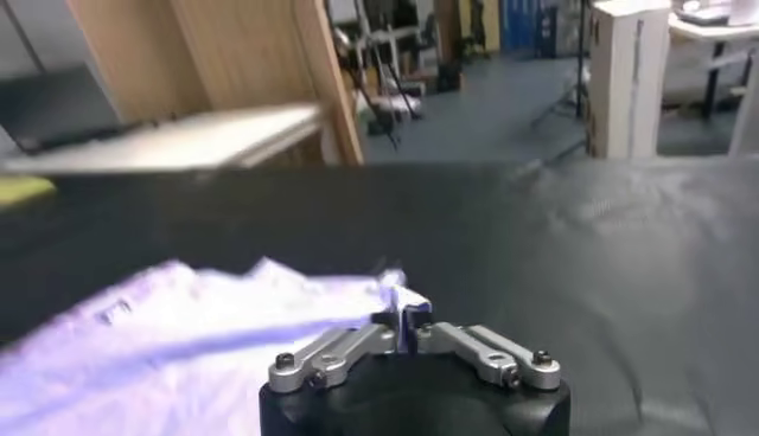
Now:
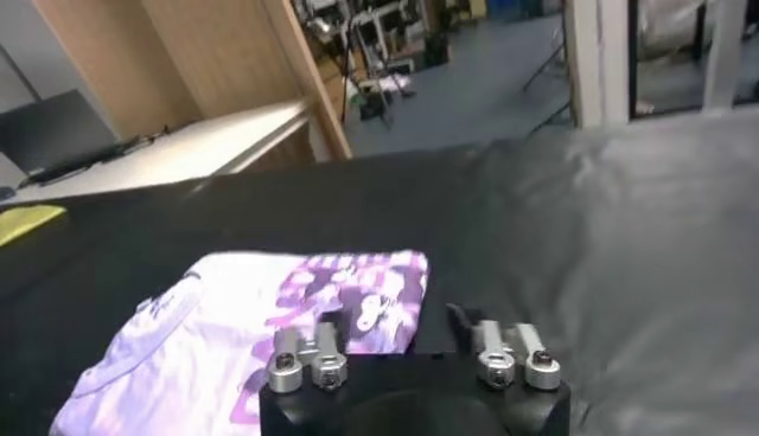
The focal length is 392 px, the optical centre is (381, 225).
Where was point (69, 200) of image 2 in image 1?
[59, 175]
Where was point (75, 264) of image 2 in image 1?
[52, 244]
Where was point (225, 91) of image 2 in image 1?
[239, 86]
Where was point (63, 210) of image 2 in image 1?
[51, 185]
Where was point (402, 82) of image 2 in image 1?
[413, 103]
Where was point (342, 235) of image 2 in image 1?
[369, 245]
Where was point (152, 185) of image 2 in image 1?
[151, 169]
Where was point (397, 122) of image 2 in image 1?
[405, 142]
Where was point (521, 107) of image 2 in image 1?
[530, 141]
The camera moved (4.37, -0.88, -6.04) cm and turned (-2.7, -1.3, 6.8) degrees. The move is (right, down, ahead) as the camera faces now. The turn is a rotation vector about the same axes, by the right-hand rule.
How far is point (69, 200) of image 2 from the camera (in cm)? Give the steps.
Match in image 1: (59, 175)
Lens distortion: small
Corrected for the turn = (59, 175) rotated by (2.7, 1.3, -6.8) degrees = (67, 195)
Parallax in y = 195 − 200 = -5 px, too small to triangulate
Depth ≈ 106.4 cm
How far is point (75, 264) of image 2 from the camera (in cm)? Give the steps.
Match in image 1: (52, 244)
Lens distortion: small
Corrected for the turn = (52, 244) rotated by (2.7, 1.3, -6.8) degrees = (71, 263)
Parallax in x = 71 − 75 = -4 px, too small to triangulate
Depth ≈ 63.8 cm
